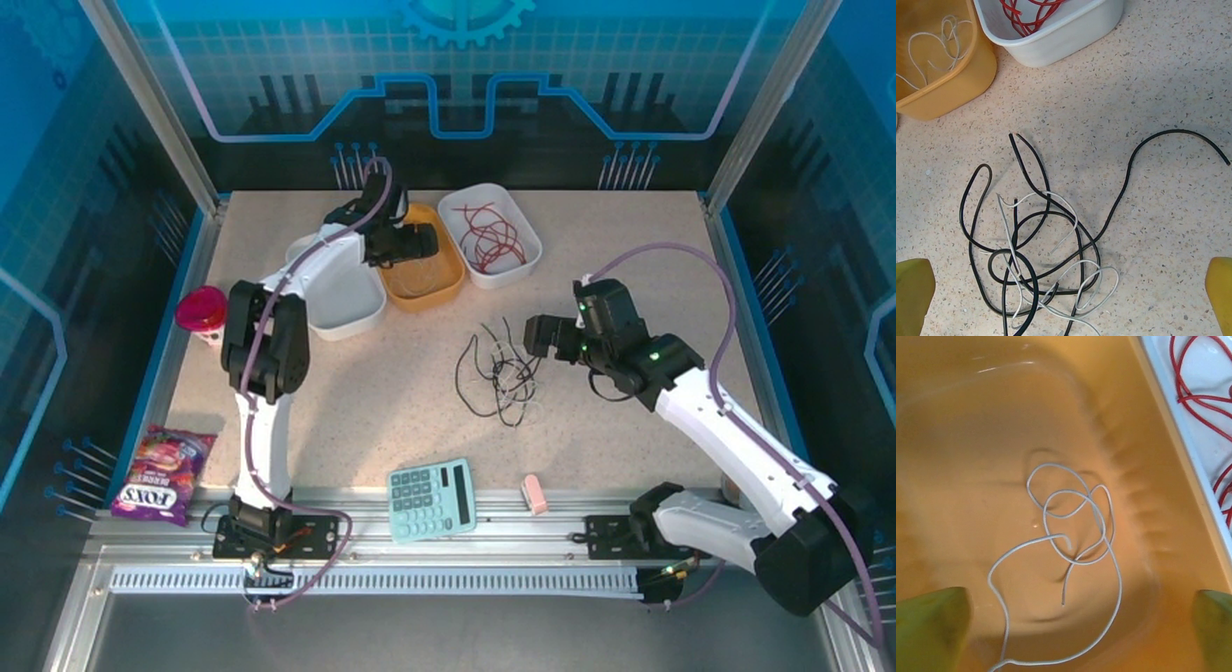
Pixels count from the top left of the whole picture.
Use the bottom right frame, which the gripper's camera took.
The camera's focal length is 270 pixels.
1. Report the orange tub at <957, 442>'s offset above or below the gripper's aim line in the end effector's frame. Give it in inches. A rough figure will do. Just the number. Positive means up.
+1
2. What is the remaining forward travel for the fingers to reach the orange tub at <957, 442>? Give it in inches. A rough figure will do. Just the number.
4
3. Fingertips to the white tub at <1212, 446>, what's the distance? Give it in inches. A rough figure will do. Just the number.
8
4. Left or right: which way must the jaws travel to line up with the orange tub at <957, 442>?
left
